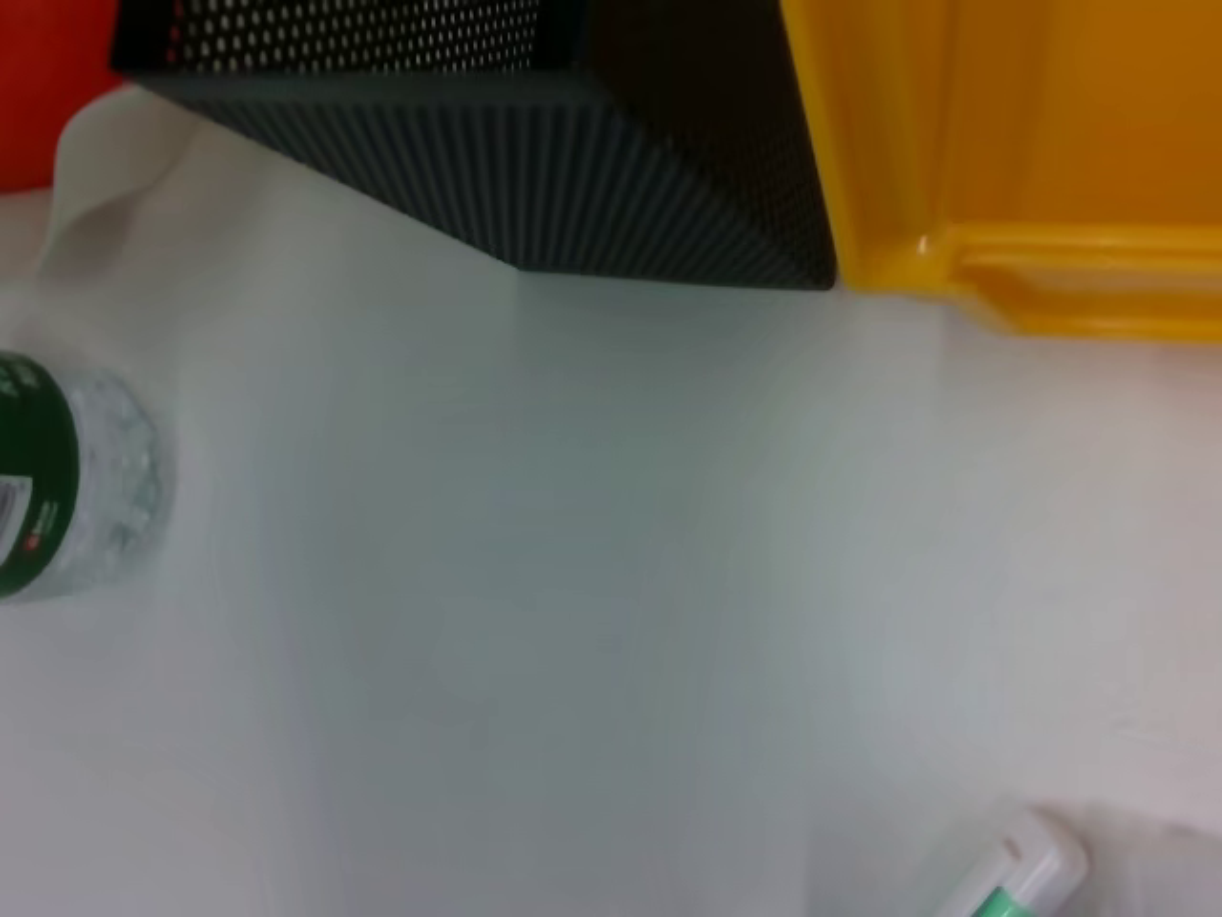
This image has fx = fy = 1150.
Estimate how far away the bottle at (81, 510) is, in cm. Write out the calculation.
Physical size: about 5.1 cm
Edges: (81, 371), (81, 589)
Size in pixels = 589 - 371 = 218 px
Depth = focal length * physical size / size in pixels = 1150 * 5.1 / 218 = 26.9 cm
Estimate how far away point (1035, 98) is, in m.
0.20
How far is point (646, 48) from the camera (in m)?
0.13
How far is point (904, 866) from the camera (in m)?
0.20
